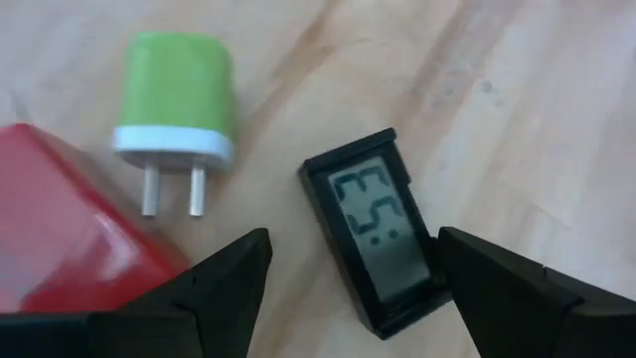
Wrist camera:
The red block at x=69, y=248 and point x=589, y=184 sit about 17.5 cm from each other.
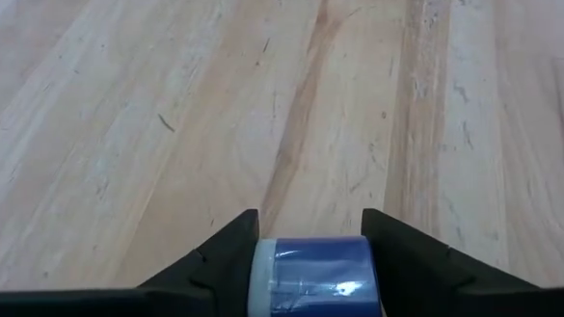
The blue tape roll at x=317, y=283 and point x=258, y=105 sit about 9.1 cm from each other.
